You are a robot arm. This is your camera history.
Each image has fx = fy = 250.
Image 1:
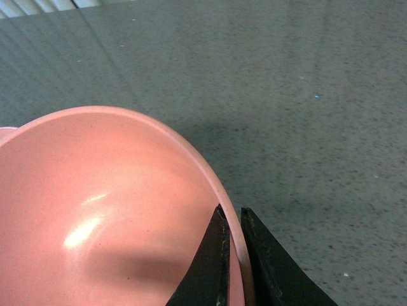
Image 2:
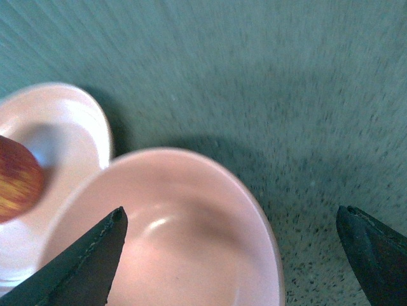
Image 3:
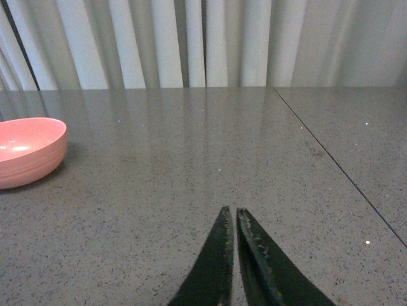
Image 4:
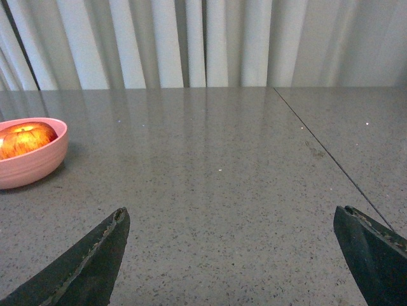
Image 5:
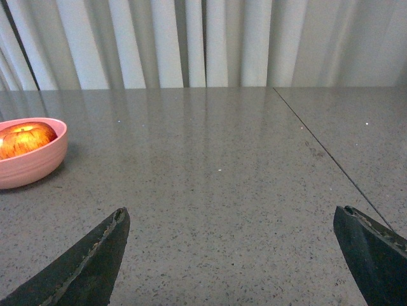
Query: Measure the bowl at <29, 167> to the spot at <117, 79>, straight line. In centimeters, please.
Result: ~47.5 cm
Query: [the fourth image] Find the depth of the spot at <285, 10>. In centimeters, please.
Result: ~61.4 cm
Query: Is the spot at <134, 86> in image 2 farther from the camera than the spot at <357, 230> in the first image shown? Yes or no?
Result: yes
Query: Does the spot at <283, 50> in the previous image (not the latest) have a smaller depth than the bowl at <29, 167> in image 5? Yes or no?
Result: no
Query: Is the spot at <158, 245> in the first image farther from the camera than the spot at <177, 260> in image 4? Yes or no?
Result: no
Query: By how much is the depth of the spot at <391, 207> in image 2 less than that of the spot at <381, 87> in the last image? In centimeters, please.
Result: 54.3 cm
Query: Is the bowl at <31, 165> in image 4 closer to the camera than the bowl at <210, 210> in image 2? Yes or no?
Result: no
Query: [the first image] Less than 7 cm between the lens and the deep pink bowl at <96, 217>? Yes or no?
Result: no
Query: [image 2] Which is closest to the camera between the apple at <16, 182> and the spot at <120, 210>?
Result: the spot at <120, 210>
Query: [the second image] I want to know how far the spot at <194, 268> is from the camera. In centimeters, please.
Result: ~17.1 cm
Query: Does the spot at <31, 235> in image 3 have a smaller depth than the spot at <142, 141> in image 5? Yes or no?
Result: yes
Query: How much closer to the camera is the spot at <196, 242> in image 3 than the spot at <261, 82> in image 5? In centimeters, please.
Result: 46.4 cm
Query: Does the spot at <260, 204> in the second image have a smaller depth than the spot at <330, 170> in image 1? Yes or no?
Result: yes
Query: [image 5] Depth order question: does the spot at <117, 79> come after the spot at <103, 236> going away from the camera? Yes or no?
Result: yes
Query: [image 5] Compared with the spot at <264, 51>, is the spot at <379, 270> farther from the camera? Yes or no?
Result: no
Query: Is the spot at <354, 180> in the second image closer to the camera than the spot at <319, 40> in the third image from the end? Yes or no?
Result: yes
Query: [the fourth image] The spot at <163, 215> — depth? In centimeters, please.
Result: ~27.3 cm
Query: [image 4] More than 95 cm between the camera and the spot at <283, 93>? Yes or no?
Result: no
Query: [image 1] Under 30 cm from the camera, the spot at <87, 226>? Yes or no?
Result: yes
